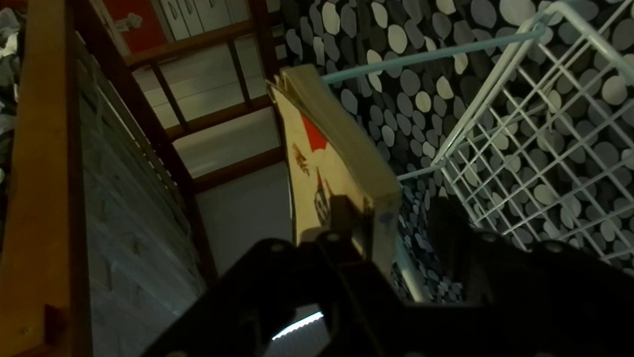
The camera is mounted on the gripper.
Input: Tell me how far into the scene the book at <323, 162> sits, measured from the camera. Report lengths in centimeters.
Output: 18.4
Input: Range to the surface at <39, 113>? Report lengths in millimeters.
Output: 693
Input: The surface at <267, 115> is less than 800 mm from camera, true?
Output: No
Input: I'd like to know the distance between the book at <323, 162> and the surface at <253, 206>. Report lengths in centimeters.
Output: 169.8
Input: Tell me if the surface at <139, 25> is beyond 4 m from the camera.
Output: No
